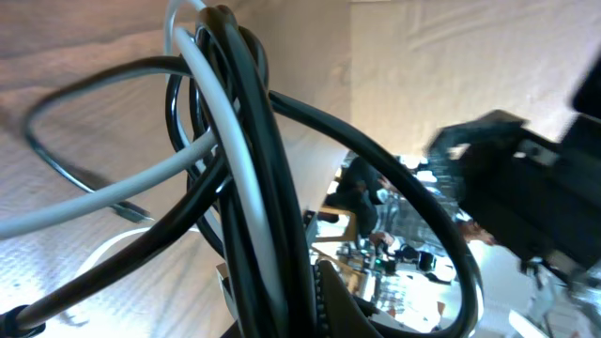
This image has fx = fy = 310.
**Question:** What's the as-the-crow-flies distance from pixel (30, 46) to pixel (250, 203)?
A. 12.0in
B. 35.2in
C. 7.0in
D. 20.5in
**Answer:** C

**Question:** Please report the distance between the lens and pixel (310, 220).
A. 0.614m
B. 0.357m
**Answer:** A

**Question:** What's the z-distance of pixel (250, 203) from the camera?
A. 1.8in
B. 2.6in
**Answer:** B

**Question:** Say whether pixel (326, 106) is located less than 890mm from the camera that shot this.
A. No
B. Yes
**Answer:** B

